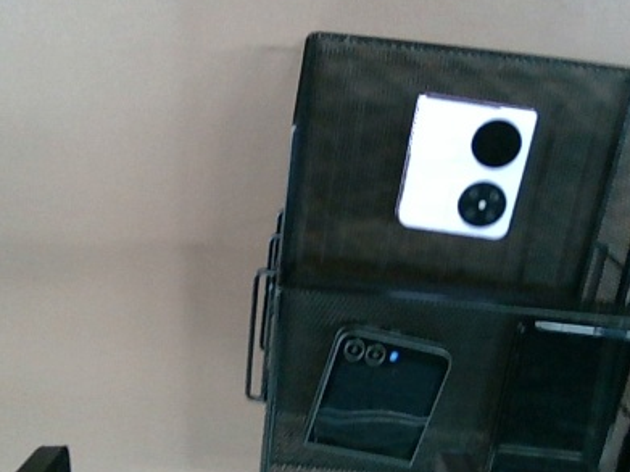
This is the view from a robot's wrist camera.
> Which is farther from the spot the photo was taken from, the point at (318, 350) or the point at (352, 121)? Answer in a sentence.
Between the point at (352, 121) and the point at (318, 350), the one that lies farther from the camera is the point at (352, 121).
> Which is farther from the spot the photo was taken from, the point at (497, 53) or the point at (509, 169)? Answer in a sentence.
Between the point at (509, 169) and the point at (497, 53), the one that lies farther from the camera is the point at (497, 53).
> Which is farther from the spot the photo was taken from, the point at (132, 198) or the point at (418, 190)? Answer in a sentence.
Between the point at (418, 190) and the point at (132, 198), the one that lies farther from the camera is the point at (132, 198).
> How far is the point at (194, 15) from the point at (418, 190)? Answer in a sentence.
The distance from the point at (194, 15) to the point at (418, 190) is 207 millimetres.
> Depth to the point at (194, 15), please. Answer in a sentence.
The camera is separated from the point at (194, 15) by 447 millimetres.
